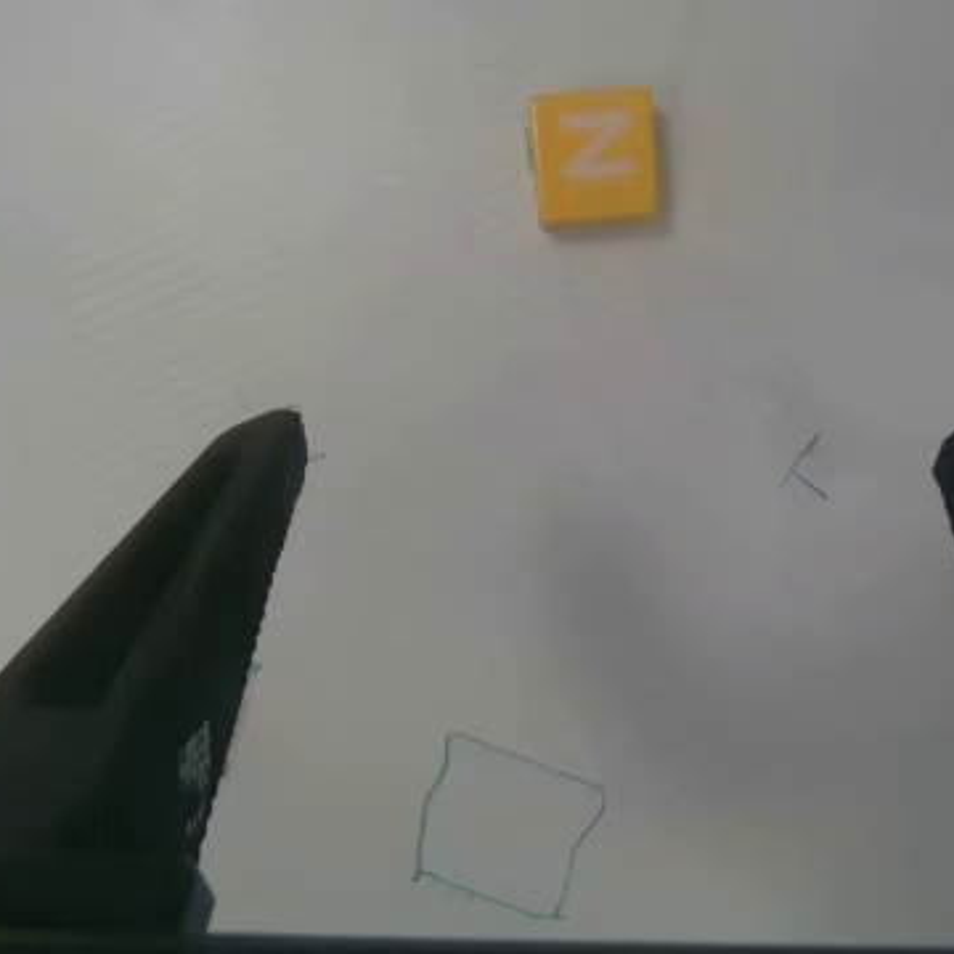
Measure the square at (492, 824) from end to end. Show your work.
Actual size ≈ 4.7 cm
Edges: (425, 801), (572, 853)
Size in the image = sqrt((572 - 425)^2 + (853 - 801)^2) = 156 px
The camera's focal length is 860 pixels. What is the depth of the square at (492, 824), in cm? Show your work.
Depth = focal length * actual size / size in the image = 860 * 4.7 / 156 = 25.9 cm
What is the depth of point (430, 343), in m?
0.230
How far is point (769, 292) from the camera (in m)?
0.228
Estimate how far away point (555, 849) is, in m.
0.257
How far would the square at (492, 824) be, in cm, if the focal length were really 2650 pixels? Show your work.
Depth = focal length * actual size / size in the image = 2650 * 4.7 / 156 = 79.8 cm
